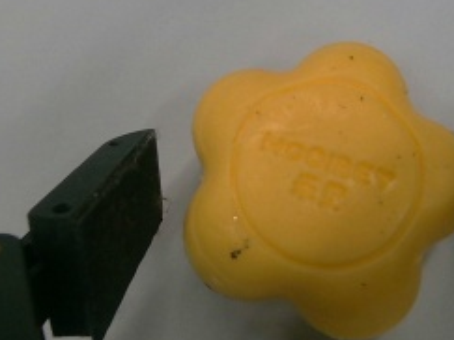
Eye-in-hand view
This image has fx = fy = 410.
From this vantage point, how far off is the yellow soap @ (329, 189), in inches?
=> 3.2 inches.
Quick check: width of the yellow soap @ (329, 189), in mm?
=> 59 millimetres.
